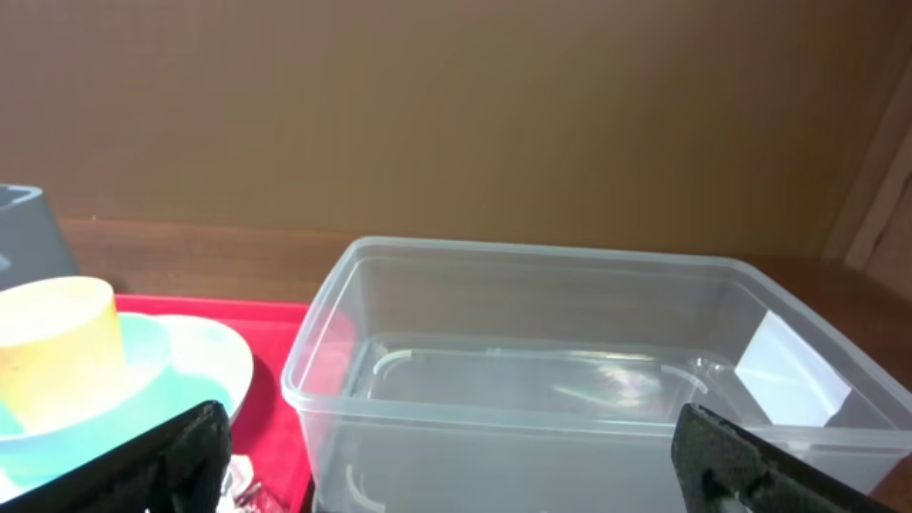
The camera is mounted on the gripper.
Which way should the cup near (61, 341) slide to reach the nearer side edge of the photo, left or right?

left

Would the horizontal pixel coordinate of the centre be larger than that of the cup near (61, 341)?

yes

